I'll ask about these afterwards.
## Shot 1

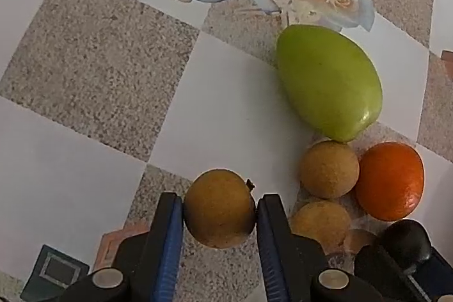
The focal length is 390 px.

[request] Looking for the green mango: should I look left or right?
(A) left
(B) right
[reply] B
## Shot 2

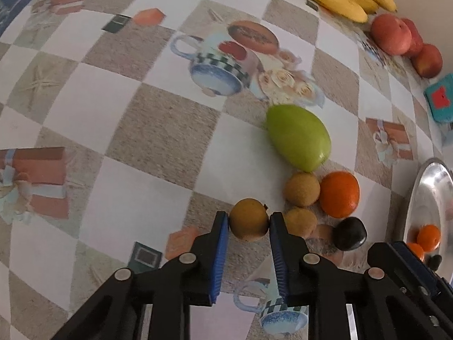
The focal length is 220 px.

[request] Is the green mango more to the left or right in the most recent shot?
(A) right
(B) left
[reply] A
